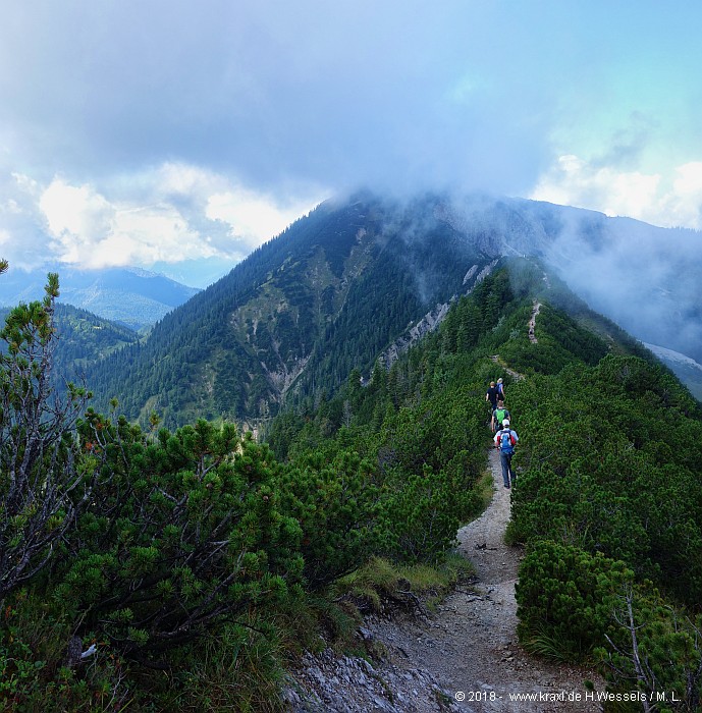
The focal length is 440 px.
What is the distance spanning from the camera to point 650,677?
456 cm

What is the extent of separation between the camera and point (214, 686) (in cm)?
356

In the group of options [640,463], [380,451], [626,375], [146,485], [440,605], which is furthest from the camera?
[626,375]

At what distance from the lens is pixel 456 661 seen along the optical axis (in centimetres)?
679

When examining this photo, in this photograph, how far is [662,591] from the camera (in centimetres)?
884

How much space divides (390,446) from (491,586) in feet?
28.6

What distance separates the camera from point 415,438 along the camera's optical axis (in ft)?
59.1

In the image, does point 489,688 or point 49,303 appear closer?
point 49,303

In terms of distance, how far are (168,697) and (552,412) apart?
692 inches

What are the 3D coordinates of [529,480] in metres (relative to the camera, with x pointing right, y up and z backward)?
(4.72, -3.28, -11.57)

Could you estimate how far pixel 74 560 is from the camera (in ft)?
11.5

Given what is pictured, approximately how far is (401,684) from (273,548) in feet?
8.72

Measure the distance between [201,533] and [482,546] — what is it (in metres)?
10.1

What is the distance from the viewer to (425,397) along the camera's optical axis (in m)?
40.1

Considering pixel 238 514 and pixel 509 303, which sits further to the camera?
pixel 509 303

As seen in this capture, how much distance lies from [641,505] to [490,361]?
23.8m

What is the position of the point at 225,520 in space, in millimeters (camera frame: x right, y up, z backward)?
(-1134, -1489, -3951)

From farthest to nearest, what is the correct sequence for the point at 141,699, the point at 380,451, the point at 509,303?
the point at 509,303 → the point at 380,451 → the point at 141,699

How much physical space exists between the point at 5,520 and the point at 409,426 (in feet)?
54.9

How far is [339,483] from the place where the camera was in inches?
246

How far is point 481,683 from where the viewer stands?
6.16 metres

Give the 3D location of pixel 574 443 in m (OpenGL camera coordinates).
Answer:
(7.23, -2.82, -14.14)
